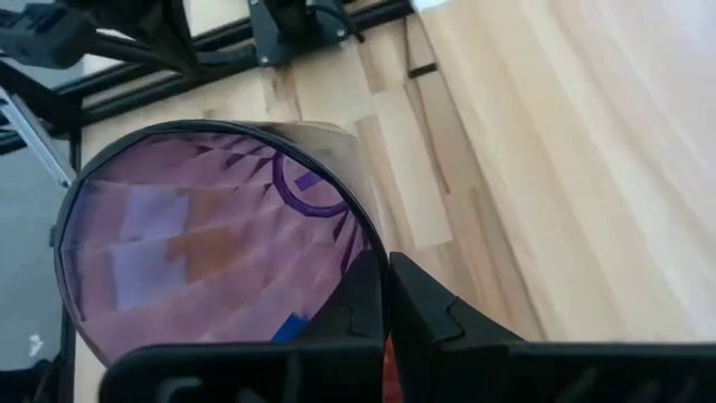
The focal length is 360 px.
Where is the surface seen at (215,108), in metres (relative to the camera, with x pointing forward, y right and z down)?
(0.502, -0.194, -0.132)

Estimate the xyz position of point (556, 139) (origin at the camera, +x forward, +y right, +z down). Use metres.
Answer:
(0.252, 0.142, -0.045)

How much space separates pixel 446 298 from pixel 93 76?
64.8 cm

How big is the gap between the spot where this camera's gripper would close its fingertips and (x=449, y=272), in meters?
0.290

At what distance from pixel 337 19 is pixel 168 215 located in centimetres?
42.3

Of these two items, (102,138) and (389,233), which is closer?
(389,233)

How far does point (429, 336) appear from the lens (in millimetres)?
61

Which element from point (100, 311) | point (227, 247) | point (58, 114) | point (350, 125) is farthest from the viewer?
point (58, 114)

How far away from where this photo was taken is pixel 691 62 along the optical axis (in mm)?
251

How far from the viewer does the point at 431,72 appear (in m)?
0.456

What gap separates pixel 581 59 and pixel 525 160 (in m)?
0.092

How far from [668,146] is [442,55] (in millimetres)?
168

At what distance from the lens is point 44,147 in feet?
1.581

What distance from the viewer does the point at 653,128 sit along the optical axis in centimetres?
24.2

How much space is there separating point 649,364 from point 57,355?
0.576 metres

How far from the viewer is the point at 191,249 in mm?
142

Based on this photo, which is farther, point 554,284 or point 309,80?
point 309,80

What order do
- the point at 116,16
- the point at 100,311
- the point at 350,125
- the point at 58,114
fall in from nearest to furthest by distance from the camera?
the point at 100,311 < the point at 116,16 < the point at 350,125 < the point at 58,114

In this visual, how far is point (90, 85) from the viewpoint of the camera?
1.731ft

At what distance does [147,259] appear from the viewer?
131 millimetres

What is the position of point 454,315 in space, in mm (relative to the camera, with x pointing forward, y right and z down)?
(66, 18, 21)

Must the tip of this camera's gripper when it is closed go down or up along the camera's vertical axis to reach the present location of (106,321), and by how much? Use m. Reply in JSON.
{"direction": "down", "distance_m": 0.021}

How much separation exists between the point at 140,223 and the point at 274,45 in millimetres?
419

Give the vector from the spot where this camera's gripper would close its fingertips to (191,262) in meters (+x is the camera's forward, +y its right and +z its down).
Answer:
(0.032, -0.074, 0.005)

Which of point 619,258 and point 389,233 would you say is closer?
point 619,258

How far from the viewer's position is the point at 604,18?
0.272 metres

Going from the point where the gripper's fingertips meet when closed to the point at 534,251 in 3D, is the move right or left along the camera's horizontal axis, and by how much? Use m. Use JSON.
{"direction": "right", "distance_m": 0.106}
